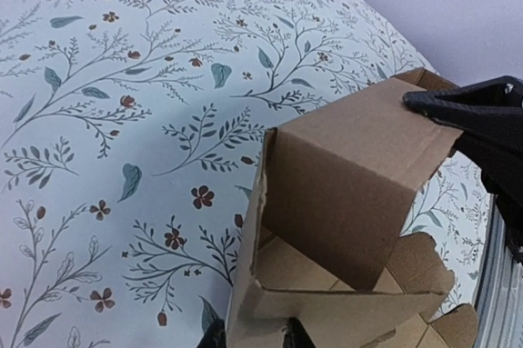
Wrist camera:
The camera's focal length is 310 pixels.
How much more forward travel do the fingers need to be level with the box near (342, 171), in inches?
1.1
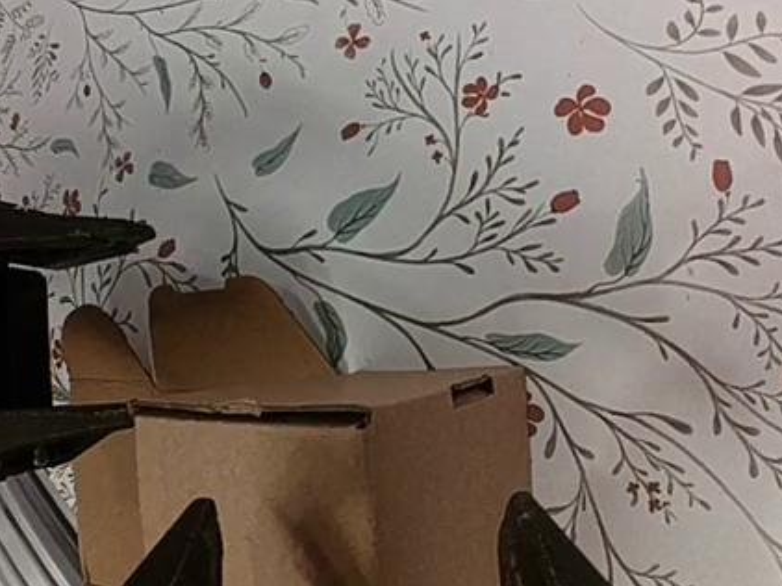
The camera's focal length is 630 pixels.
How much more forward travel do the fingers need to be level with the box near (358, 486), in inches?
0.2
